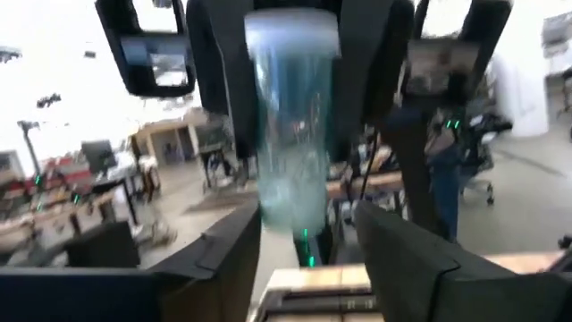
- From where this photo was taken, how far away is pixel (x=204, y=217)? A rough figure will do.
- 422 centimeters
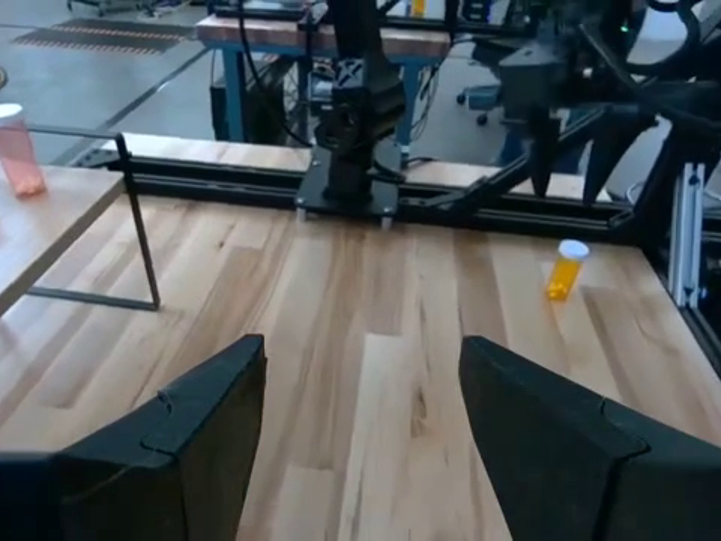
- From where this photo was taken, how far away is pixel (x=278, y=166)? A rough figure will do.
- 71 centimeters
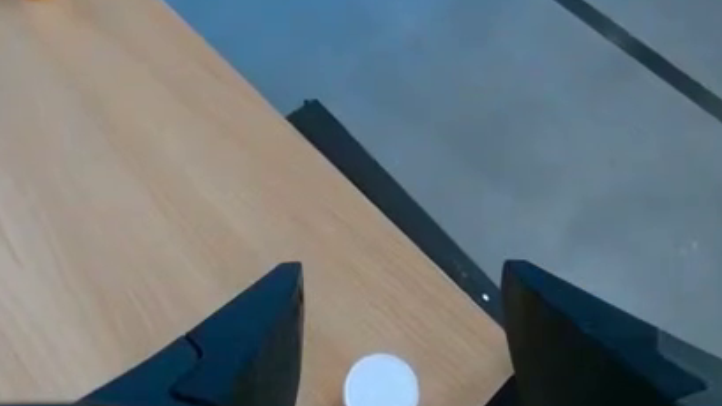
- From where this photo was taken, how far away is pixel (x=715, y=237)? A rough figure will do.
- 142 centimeters
